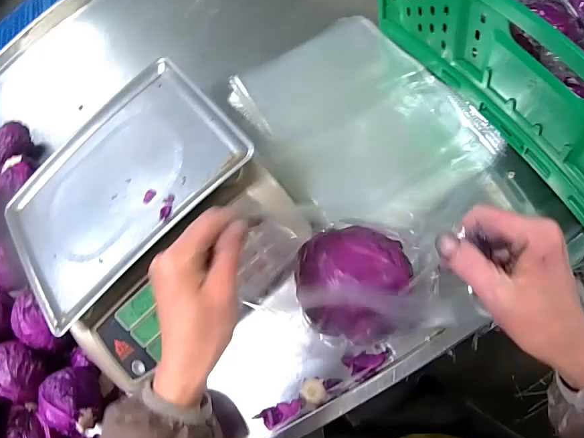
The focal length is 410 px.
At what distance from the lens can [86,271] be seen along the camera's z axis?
46.4 cm

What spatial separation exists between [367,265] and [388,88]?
0.36 meters

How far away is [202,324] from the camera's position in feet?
0.82

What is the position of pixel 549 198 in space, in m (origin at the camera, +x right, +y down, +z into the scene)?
(0.356, -0.040, 0.493)

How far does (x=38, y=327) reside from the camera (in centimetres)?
48.8

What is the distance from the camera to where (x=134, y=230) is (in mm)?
475

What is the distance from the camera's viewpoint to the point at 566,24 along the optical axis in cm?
45.3

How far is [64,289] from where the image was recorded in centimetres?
46.0

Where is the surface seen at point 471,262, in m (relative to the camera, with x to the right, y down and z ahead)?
(0.097, 0.021, 0.206)

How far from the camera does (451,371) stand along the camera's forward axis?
1090 millimetres

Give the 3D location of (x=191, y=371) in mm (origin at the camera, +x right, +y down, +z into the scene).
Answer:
(-66, 98, 249)

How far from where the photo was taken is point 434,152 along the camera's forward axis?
1.794 feet

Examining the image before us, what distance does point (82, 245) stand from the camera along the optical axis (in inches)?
19.07
